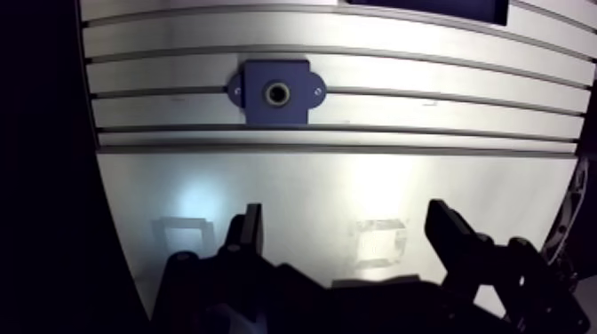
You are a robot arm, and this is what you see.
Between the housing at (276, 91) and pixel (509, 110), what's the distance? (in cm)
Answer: Around 34.5 cm
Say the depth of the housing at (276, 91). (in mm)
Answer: Around 394 mm
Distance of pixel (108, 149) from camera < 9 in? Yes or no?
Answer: No
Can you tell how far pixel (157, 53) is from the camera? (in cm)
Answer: Around 38.9 cm
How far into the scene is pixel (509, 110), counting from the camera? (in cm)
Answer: Around 42.3 cm
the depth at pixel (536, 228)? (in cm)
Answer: Around 51.3 cm
